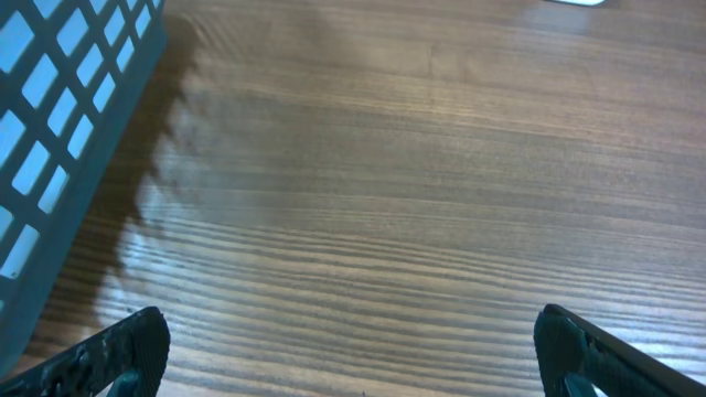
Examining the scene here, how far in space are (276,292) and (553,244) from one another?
0.21 meters

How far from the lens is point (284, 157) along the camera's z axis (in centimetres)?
28.4

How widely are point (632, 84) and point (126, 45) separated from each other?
0.47 metres

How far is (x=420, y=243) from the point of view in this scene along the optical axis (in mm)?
261

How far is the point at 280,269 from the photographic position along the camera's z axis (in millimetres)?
242

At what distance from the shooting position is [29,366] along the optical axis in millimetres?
201

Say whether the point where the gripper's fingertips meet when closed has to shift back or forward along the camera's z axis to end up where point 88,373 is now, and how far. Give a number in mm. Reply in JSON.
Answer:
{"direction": "back", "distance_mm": 28}

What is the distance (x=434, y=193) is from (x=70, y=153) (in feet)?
0.79

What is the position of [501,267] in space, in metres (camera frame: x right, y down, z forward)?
(0.106, 0.049, 0.258)

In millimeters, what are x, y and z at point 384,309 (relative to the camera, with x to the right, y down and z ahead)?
(20, 72, 236)

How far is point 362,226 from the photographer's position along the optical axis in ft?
0.86

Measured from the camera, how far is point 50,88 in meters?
0.18

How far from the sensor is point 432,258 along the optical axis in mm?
256

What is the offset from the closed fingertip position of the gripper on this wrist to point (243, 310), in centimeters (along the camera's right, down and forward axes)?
(-7.0, 3.7, 13.2)

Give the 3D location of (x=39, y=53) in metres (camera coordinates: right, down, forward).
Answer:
(-0.148, -0.069, 0.166)

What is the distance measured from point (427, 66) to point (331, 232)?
0.20m

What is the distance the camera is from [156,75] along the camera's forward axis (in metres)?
0.31

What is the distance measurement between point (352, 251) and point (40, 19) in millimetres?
207

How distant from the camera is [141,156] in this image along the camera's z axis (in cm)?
27.2

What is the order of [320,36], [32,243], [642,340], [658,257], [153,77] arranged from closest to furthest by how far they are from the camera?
[32,243], [642,340], [658,257], [153,77], [320,36]

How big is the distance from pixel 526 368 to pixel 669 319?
11.8 cm

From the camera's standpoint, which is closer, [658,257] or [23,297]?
[23,297]

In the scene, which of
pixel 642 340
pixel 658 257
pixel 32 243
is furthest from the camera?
pixel 658 257

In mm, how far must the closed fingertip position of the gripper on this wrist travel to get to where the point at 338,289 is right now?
147

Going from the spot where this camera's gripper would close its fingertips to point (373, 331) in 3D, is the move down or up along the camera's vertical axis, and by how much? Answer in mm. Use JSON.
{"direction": "down", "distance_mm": 51}

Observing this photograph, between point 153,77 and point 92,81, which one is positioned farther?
point 153,77

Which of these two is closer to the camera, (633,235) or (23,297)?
(23,297)
